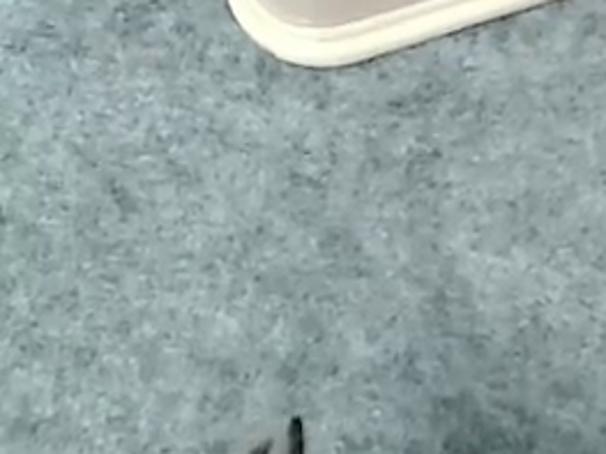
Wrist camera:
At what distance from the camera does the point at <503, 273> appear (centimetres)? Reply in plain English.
Seen from the camera, the point at <503, 273> lies at a depth of 16.0 cm.
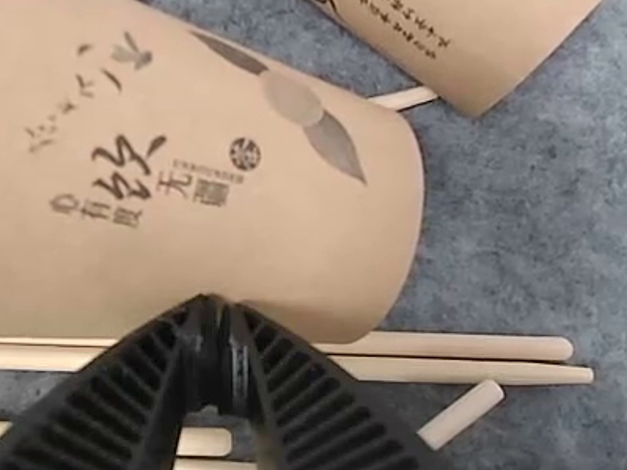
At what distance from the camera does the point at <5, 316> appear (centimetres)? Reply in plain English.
Seen from the camera, the point at <5, 316> lies at a depth of 11.1 cm.
